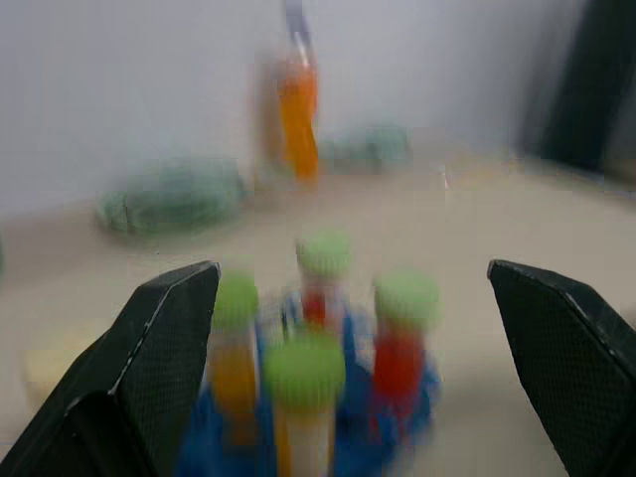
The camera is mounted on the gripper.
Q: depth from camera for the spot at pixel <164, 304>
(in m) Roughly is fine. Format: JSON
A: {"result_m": 0.07}
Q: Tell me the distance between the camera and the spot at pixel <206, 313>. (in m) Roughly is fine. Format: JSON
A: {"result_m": 0.09}
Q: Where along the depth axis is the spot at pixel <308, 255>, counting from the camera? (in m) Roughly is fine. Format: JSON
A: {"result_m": 0.24}
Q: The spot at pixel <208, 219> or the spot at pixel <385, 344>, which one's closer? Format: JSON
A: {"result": "spot at pixel <385, 344>"}
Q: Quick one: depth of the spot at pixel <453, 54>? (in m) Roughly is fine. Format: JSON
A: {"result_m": 0.81}
